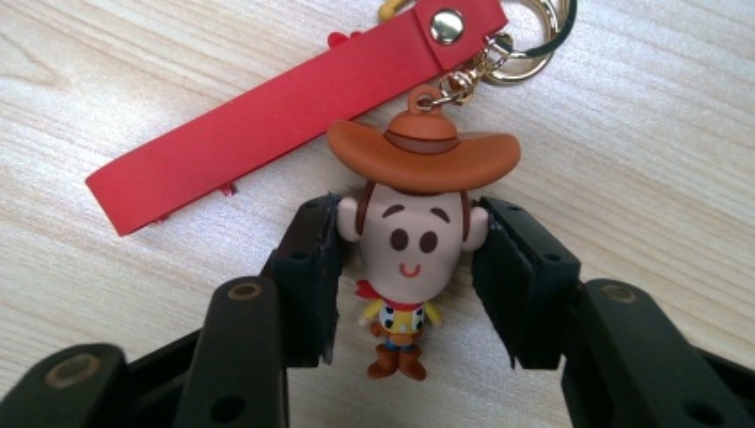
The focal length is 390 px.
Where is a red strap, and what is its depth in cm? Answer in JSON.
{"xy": [348, 81], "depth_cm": 9.0}
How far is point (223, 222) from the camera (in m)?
0.11
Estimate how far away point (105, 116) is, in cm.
10.2
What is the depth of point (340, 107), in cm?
9.1
